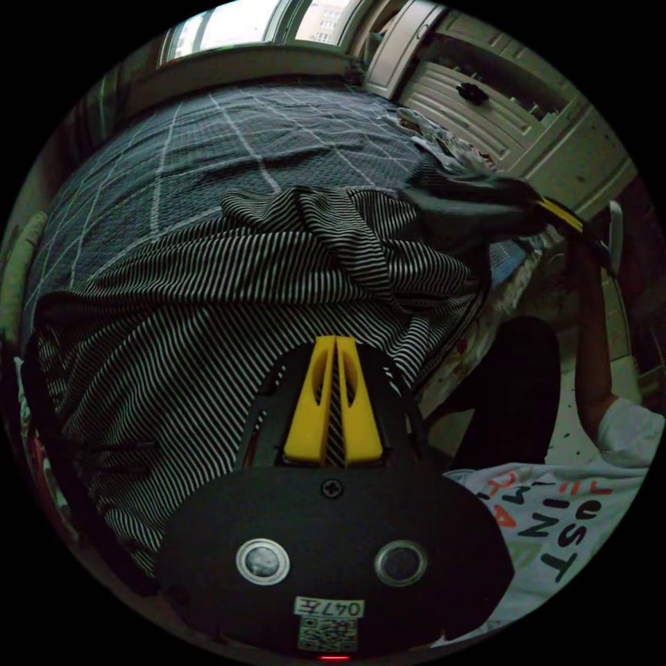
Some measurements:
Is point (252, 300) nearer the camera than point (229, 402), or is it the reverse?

Point (229, 402).

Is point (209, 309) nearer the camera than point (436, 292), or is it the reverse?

Point (209, 309).

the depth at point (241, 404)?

Roughly 209mm.

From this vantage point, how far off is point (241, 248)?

Roughly 231mm.

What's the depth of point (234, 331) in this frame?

Roughly 227mm.

